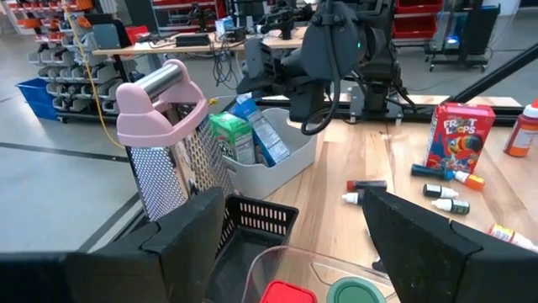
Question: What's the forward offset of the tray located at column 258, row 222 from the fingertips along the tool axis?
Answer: About 0.253 meters, forward only.

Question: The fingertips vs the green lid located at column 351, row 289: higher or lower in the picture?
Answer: In the picture, the fingertips appear higher than the green lid located at column 351, row 289.

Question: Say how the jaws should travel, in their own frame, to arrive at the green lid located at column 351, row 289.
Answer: Travel 0.055 meters right, 0.123 meters down and 0.072 meters forward.

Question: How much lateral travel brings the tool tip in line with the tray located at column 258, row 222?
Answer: My estimate is 0.030 meters left.

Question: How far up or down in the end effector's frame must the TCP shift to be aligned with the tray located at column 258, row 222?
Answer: The gripper's vertical error to the tray located at column 258, row 222, expressed in its own frame, is 0.181 meters down.

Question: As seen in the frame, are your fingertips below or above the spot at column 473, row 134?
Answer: In the frame, the fingertips are below the spot at column 473, row 134.

